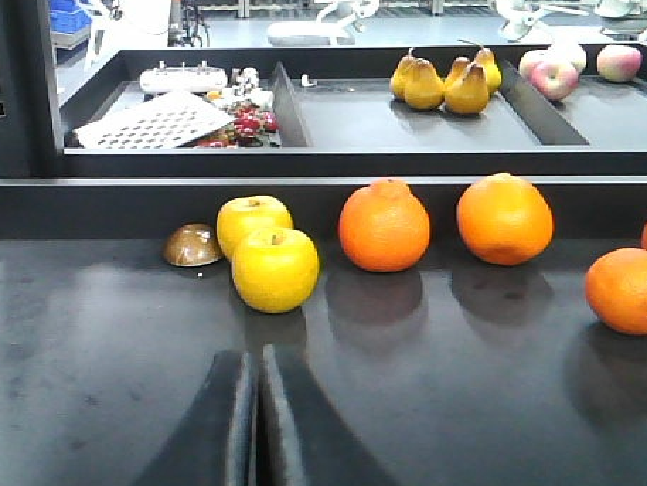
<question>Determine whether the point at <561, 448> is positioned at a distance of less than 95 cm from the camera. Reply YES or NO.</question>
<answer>YES</answer>
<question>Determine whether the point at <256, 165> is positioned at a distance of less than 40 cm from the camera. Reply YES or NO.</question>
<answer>NO</answer>
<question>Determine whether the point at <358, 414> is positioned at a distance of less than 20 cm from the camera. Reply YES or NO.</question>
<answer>NO</answer>
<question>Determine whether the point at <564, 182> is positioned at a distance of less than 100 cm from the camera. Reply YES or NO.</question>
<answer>YES</answer>
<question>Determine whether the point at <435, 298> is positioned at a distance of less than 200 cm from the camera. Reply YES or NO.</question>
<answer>YES</answer>
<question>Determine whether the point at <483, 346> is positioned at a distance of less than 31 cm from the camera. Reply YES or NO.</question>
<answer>NO</answer>
